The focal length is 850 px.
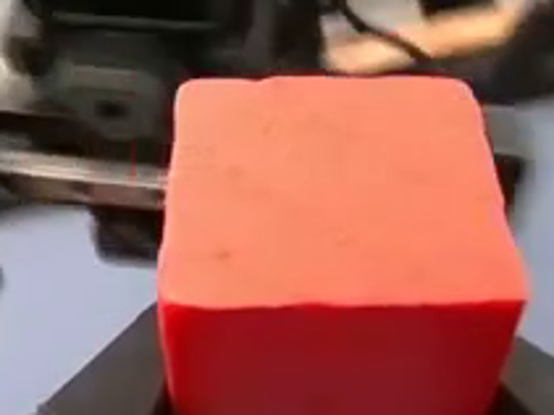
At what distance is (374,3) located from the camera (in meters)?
0.828

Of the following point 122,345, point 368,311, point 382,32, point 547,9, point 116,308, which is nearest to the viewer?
point 368,311

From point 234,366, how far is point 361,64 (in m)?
0.544

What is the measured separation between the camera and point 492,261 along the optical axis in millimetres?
72

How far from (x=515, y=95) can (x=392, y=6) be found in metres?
0.307

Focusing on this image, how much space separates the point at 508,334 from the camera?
7.3 cm

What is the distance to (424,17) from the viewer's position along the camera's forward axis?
32.25 inches

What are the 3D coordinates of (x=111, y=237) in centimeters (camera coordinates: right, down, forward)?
(-4.4, 0.8, 22.4)

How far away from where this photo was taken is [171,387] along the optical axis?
79 millimetres

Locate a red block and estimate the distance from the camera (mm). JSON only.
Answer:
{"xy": [340, 327], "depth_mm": 71}

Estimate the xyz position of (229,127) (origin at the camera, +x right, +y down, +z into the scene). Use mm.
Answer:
(-5, -8, 83)

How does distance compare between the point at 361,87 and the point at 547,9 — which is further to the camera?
the point at 547,9

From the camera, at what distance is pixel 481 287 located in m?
0.071

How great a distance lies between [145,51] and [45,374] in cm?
29.0

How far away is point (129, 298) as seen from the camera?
1.570 ft

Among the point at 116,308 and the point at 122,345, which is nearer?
the point at 122,345

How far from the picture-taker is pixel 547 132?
1.693 ft
